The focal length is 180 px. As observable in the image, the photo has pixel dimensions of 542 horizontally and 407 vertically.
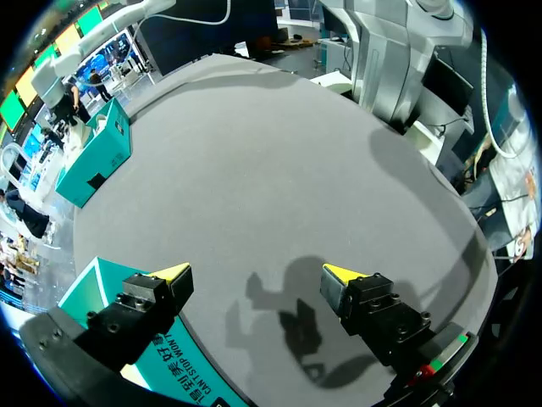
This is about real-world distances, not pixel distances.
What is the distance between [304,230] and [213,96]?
1.666 ft

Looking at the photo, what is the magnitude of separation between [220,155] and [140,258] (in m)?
0.276

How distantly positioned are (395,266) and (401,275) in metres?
0.021

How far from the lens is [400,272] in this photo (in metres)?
0.211

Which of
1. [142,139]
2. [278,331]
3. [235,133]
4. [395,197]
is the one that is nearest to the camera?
[278,331]

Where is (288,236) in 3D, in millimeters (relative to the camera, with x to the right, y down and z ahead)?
(38, 53, 272)

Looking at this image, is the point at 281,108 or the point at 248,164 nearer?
the point at 248,164

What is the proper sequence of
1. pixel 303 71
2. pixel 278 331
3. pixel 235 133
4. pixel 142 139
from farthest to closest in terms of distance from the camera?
1. pixel 303 71
2. pixel 142 139
3. pixel 235 133
4. pixel 278 331

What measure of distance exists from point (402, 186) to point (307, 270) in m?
0.250

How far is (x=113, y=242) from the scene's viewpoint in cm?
31.0

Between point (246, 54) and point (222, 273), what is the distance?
389.7 centimetres

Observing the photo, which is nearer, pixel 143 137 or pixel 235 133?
pixel 235 133

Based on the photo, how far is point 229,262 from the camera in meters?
0.265

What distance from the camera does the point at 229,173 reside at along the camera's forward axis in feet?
1.123

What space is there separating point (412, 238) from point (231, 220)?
32.5 cm

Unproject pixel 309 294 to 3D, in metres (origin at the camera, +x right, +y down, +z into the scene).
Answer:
(0.065, 0.133, 0.227)

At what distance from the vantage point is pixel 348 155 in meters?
0.323

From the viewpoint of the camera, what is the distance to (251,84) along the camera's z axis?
0.501 meters

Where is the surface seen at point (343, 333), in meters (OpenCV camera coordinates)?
(0.116, 0.192, 0.189)

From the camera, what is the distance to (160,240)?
298mm

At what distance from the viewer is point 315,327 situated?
0.664 ft

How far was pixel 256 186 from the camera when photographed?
320 mm
